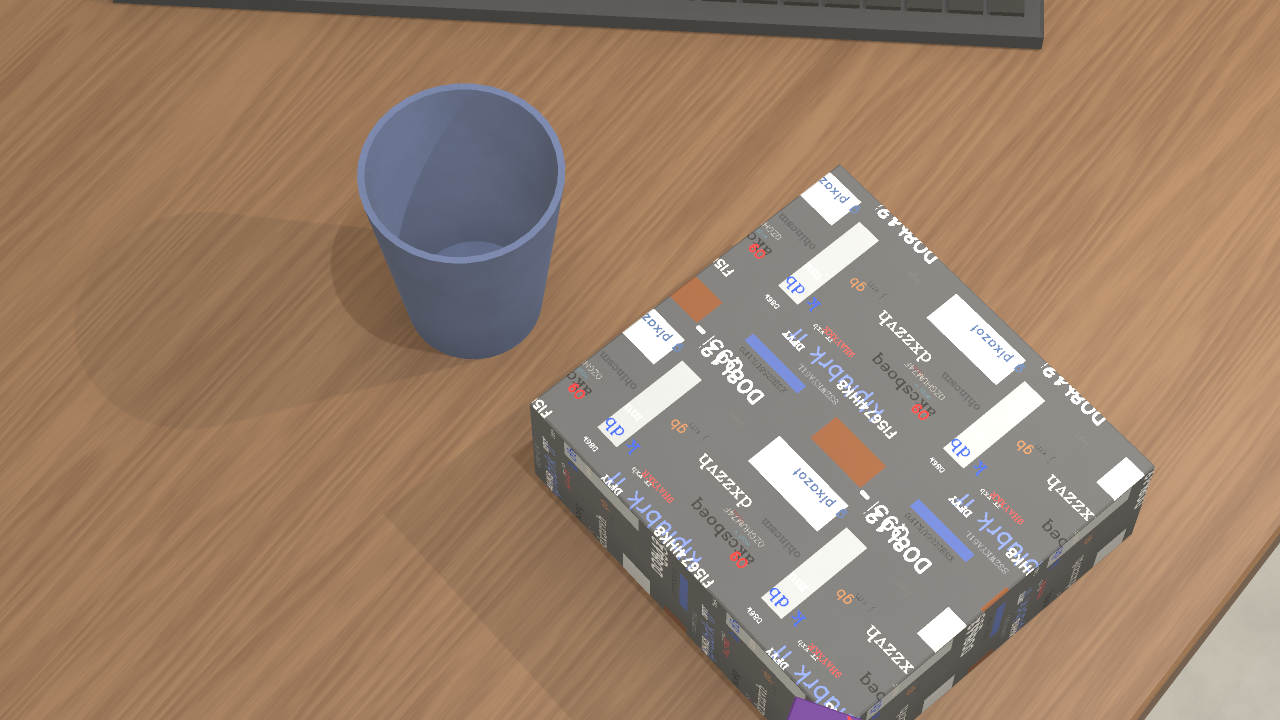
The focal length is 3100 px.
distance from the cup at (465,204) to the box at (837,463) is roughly 0.22 meters
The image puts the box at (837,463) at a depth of 1.27 meters.
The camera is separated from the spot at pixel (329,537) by 1.33 meters.
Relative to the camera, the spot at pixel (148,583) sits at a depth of 1.32 meters.
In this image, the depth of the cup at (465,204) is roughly 1.37 meters.
